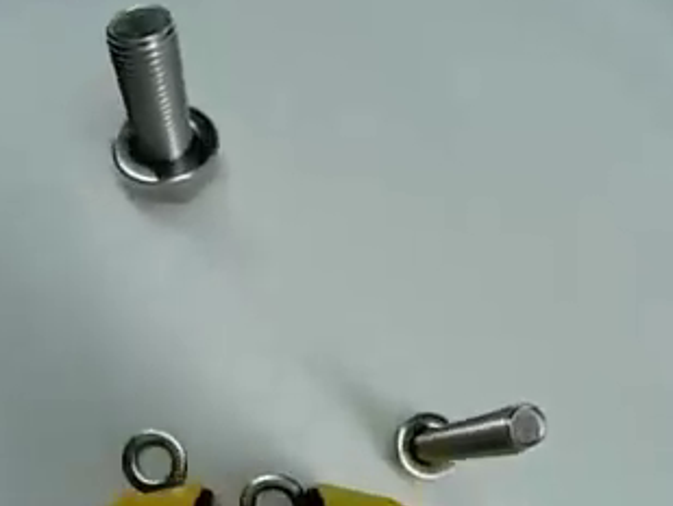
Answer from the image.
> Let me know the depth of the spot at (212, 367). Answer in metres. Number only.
0.131
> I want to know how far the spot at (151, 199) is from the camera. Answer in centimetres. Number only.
15.2
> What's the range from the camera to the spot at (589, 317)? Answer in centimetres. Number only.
16.5
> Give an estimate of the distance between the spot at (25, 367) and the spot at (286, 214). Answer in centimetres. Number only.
10.2
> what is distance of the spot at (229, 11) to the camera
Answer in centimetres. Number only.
20.9
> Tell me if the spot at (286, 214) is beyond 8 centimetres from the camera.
Yes.
